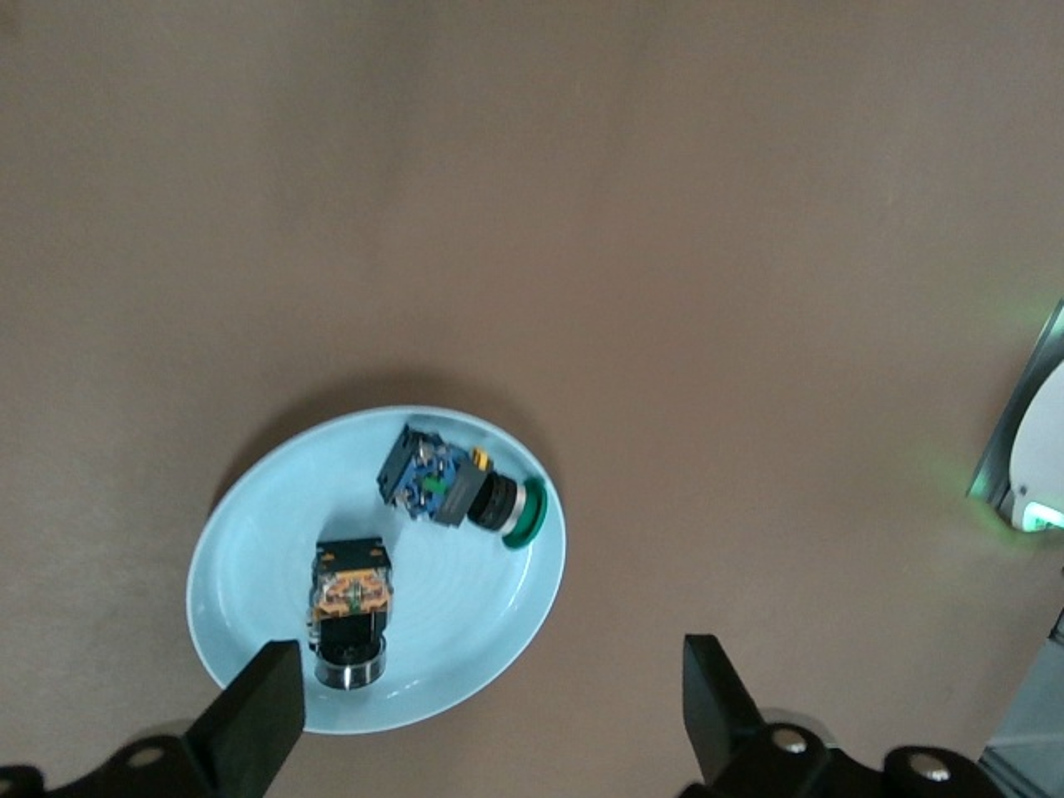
Before I do anything, I need to know how wide the plate is. Tell me briefly.

The true width of the plate is 7.2 in.

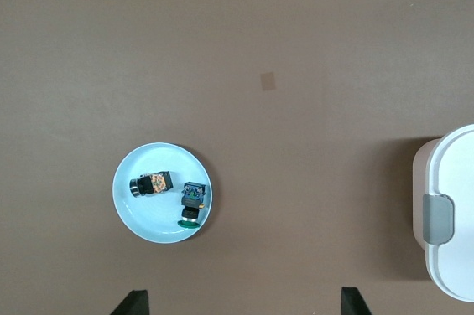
Before I do anything, I need to know how wide the blue plate is. Tell me briefly.

The true width of the blue plate is 7.3 in.

